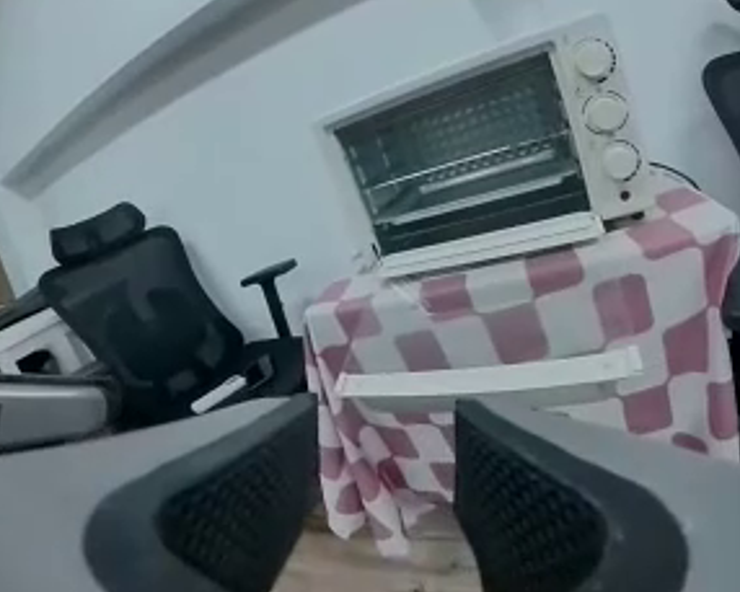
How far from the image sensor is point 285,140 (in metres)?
1.142

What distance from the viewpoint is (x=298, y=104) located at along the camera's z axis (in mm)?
1075

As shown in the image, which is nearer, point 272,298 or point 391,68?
point 391,68

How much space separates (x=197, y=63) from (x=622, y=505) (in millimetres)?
1491

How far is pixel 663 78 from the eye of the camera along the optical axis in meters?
0.715

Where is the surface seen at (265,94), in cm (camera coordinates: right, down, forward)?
(-33.7, -62.1, 109.5)

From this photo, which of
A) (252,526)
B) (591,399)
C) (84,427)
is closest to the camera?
(252,526)

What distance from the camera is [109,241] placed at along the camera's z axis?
128.7cm

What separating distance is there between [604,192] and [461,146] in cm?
33.9

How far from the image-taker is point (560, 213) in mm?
490

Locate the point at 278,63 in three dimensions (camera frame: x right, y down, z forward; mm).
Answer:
(-288, -696, 1034)

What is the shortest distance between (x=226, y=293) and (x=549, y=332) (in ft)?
4.315

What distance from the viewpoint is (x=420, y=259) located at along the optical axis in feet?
1.857

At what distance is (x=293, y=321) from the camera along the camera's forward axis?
4.738 feet

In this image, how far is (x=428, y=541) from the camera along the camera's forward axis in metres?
0.932

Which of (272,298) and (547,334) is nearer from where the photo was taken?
(547,334)

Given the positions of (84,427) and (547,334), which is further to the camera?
(547,334)

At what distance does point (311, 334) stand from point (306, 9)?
0.939 meters

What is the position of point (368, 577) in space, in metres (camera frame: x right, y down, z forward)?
(-0.007, 0.701, 0.900)

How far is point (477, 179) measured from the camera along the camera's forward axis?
2.172 ft

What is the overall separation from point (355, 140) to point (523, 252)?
0.300 meters

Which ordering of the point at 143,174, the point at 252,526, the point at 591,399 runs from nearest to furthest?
the point at 252,526, the point at 591,399, the point at 143,174

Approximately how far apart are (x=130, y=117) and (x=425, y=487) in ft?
5.365
